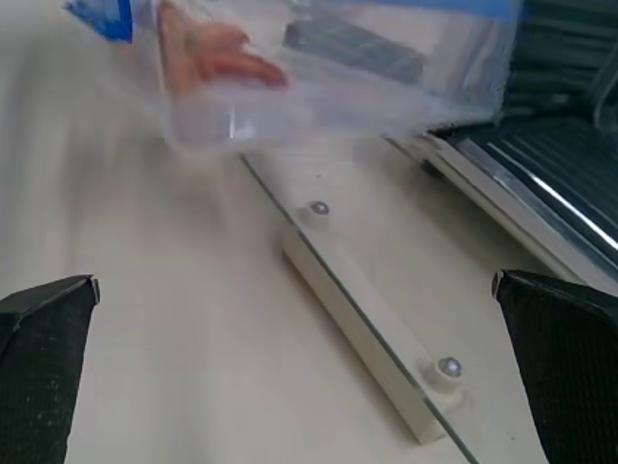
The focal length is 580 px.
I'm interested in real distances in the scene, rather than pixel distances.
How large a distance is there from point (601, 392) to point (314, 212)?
0.25 meters

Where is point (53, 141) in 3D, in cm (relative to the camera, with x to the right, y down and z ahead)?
(-14.3, -5.1, 31.9)

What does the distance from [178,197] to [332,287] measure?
3.83 inches

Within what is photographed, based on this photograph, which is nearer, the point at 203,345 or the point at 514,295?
the point at 514,295

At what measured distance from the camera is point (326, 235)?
0.30m

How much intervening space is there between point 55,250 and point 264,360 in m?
0.11

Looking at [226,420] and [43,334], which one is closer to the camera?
[43,334]

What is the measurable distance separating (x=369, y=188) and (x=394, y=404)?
0.16 meters

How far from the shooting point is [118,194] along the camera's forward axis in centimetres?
29.5

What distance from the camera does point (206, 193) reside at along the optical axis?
1.029 ft

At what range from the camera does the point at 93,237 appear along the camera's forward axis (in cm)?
26.5

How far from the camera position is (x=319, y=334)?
24.9 cm

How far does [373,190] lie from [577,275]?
120 millimetres

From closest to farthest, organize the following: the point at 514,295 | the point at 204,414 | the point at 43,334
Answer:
the point at 43,334
the point at 514,295
the point at 204,414

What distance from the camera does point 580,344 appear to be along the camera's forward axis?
3.06 inches

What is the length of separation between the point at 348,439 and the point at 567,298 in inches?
5.75

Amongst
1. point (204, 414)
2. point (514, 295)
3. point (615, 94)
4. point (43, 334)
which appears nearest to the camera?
point (43, 334)

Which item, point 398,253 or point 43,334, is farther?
point 398,253

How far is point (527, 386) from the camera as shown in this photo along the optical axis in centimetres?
9.3

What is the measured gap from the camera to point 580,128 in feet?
1.50

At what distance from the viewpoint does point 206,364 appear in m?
0.22

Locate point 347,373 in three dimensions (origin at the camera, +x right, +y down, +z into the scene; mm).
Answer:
(15, 58, 235)

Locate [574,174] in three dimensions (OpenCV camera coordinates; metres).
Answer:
(0.174, -0.038, 0.393)
